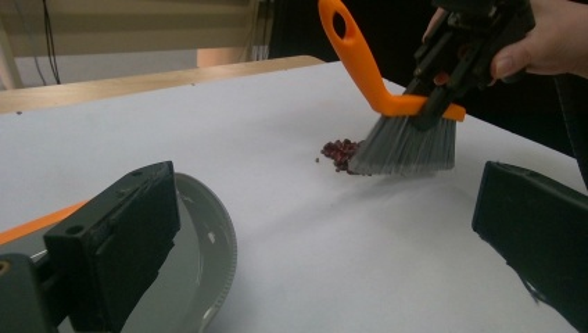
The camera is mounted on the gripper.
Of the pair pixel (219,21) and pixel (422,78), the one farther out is pixel (219,21).
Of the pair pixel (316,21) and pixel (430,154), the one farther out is pixel (316,21).
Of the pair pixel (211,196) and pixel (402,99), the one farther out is pixel (402,99).
